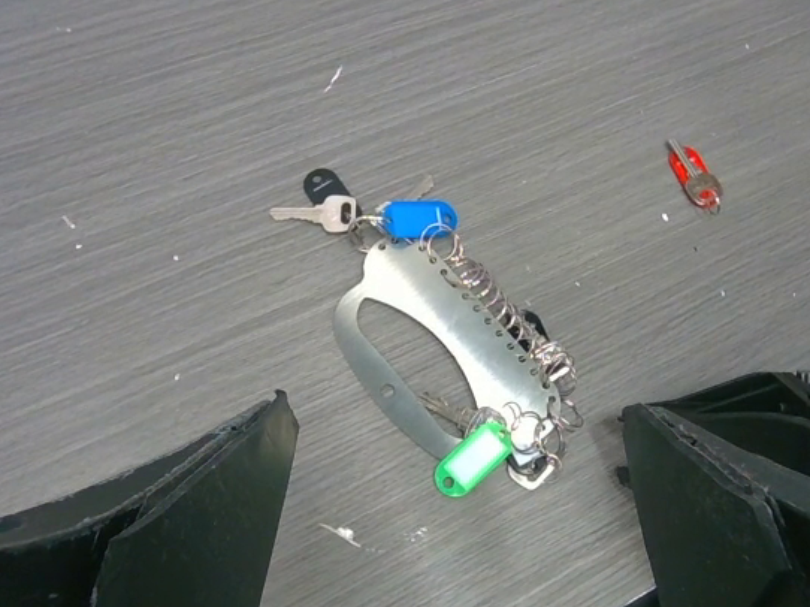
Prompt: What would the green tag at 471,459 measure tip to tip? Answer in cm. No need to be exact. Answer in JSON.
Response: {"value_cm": 5}

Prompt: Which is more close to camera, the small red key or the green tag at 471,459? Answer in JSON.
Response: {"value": "green tag"}

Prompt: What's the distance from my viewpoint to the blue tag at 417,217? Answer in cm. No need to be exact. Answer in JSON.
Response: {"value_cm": 35}

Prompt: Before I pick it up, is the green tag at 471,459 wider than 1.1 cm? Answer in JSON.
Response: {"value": true}

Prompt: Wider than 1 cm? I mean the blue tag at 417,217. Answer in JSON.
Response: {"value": true}

